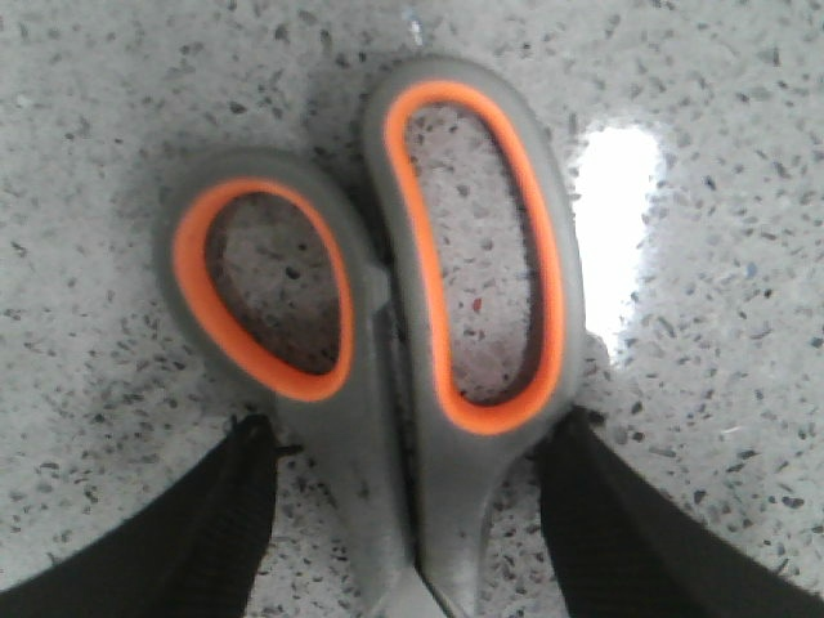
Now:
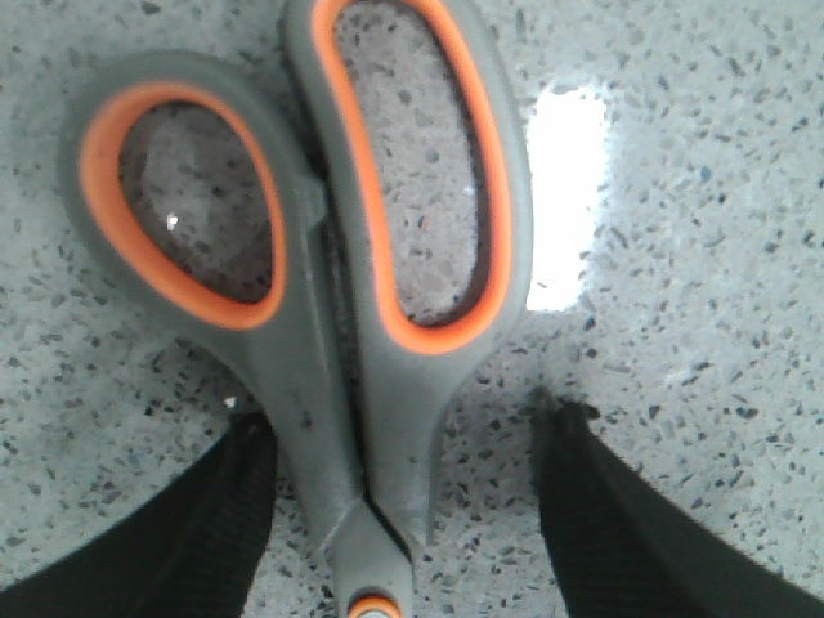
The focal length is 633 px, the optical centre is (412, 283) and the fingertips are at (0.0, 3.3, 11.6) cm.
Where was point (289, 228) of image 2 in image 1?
[356, 312]
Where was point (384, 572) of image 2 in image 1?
out of view
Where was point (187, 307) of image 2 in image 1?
[258, 376]
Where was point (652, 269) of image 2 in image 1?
[698, 358]
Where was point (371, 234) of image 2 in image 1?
[431, 320]
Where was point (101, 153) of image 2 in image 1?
[191, 238]
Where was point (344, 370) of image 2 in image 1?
[400, 441]
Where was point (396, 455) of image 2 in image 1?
[447, 528]
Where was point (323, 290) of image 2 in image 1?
[384, 367]
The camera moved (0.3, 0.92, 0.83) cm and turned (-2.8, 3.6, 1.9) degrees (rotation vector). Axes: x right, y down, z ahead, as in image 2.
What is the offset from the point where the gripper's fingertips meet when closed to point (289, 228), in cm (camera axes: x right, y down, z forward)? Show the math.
Same point in image 1: (356, 312)
Lens distortion: small
With the camera's turn undone = (356, 312) rotated by (2.8, -3.6, -1.9) degrees = (316, 284)
Shift in y = 284 − 228 = 56 px
Pixels from centre = 284 − 283 = 1 px
Depth = (focal length × move down − pixels from centre × move ahead) / shift = (633 × 0.92 − 1 × 0.83) / 56 = (582.36 − 0.83) / 56 = 581.53 / 56 = 10.4 cm
Right of the camera = (x − centre x) × depth / focal length = (289 − 412) × 10.4 / 633 = -2.0 cm
Down from the camera = (y − centre y) × depth / focal length = (228 − 283) × 10.4 / 633 = -0.9 cm
From the fingertips = (right, down, depth) − fingertips = (-2.0, -0.9, 10.4) − (0.0, 3.3, 11.6) = (-2.0, -4.2, -1.2) cm
Is that point where the fingertips would close? no
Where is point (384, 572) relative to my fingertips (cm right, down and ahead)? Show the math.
Same point in image 1: out of view, so can't triangulate
Estimated depth ≈ 12.1 cm
Right of the camera = (x − centre x) × depth / focal length = (384 − 412) × 12.1 / 633 = -0.5 cm
Down from the camera = (y − centre y) × depth / focal length = (572 − 283) × 12.1 / 633 = 5.5 cm
From the fingertips = (right, down, depth) − fingertips = (-0.5, 5.5, 12.1) − (0.0, 3.3, 11.6) = (-0.5, 2.2, 0.5) cm
Is that point where the fingertips would close? no
